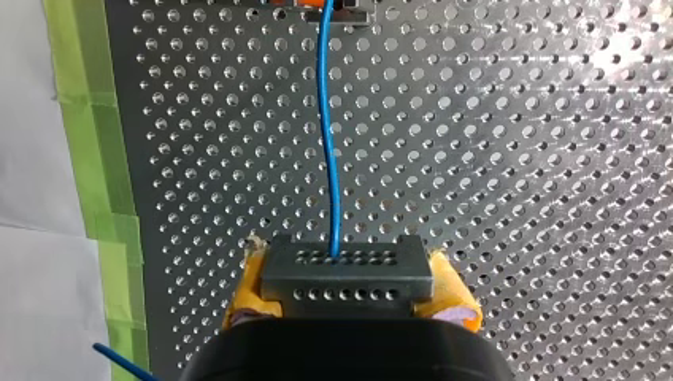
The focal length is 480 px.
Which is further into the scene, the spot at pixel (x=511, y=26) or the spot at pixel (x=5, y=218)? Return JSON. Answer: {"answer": "spot at pixel (x=5, y=218)"}
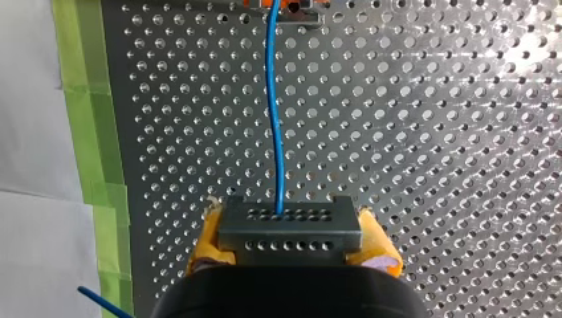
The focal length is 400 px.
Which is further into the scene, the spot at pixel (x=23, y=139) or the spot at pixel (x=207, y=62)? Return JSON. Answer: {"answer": "spot at pixel (x=23, y=139)"}
